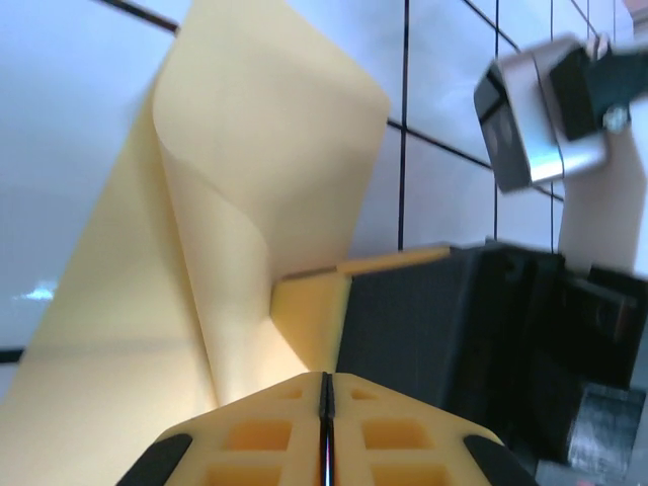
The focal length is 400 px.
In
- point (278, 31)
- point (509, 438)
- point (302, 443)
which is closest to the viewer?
point (302, 443)

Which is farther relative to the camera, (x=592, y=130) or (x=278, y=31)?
(x=278, y=31)

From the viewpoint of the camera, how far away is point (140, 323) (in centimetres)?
11.8

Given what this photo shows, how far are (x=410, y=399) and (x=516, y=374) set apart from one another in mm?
52

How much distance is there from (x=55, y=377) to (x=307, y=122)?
121 millimetres

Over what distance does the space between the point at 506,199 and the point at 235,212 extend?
210 mm

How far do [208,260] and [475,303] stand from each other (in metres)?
0.083

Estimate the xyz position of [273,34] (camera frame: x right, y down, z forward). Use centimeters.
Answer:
(-1.8, -8.1, 15.2)

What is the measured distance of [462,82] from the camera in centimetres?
24.2

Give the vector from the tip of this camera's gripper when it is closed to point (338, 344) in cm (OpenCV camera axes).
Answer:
(0.3, -0.5, 2.3)

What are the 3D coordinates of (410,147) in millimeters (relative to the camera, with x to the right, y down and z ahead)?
(46, -51, 207)

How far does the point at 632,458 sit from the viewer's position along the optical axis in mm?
83

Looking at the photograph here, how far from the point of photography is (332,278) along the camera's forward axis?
0.118 metres

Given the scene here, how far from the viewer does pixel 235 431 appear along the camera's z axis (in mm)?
69

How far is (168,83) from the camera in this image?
0.125 metres

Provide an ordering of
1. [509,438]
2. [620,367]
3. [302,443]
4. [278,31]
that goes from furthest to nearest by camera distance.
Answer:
[278,31]
[509,438]
[620,367]
[302,443]

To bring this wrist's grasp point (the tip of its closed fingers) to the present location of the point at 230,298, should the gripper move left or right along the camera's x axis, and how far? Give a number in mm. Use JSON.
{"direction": "left", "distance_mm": 33}

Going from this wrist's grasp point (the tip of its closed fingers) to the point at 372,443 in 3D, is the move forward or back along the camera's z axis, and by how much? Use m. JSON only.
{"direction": "back", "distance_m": 0.023}

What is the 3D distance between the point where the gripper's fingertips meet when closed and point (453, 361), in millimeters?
37

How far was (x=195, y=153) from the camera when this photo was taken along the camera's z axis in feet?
0.429

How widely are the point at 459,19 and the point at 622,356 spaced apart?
0.744ft

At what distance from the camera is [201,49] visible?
0.436 feet

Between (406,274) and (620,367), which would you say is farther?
(406,274)

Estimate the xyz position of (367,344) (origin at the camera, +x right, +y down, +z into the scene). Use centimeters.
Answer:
(1.3, 2.8, 11.4)

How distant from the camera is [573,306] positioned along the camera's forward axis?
0.103 m
